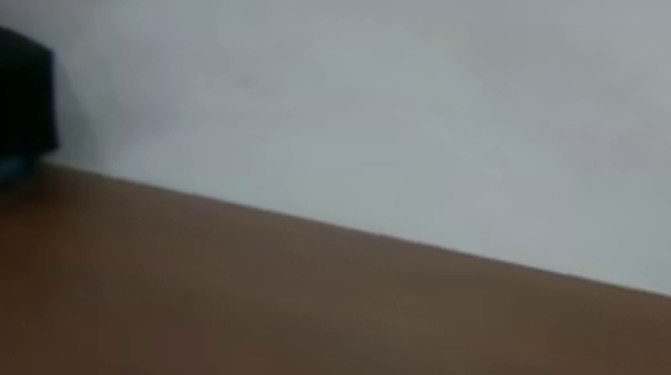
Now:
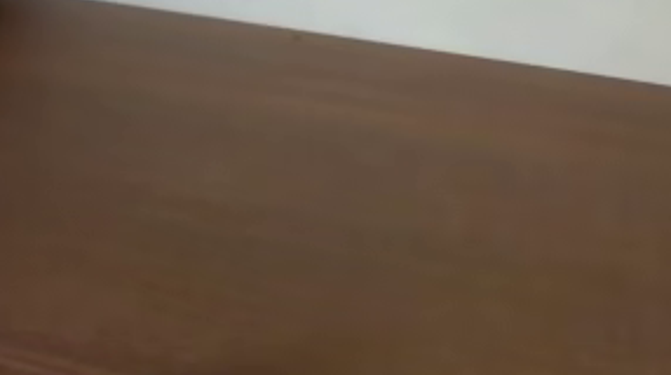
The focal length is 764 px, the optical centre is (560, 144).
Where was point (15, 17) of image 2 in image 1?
[78, 200]
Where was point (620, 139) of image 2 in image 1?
[633, 356]
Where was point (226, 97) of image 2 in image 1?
[262, 293]
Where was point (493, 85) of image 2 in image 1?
[514, 292]
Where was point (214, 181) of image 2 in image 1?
out of view
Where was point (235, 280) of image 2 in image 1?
out of view
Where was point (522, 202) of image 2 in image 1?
out of view
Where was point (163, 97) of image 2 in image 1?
[204, 290]
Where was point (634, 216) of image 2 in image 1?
out of view
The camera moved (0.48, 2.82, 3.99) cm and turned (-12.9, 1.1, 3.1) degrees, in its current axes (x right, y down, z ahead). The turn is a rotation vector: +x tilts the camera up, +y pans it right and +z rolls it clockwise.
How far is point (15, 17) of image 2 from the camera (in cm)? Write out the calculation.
In image 1: (78, 200)
Lens distortion: too large to triangulate
Depth ~ 61.4 cm
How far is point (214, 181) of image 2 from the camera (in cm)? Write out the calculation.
In image 1: out of view, so can't triangulate
Depth ~ 43.8 cm
